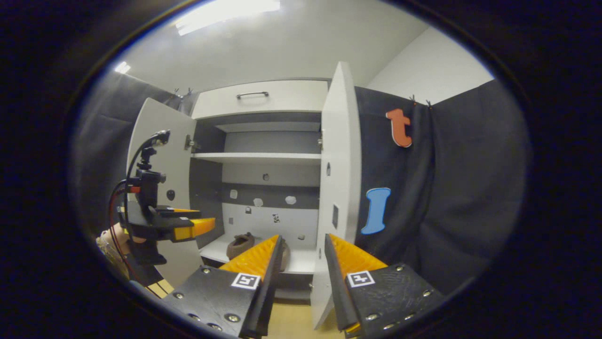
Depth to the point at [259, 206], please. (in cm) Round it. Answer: 69 cm
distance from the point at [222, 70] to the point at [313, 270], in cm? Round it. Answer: 199 cm
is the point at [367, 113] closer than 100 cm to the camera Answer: Yes
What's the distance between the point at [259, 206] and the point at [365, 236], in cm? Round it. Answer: 61 cm
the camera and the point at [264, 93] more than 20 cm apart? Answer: Yes
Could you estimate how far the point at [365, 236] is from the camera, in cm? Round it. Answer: 74 cm
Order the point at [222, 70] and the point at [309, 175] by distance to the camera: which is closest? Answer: The point at [309, 175]
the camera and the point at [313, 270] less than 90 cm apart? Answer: Yes
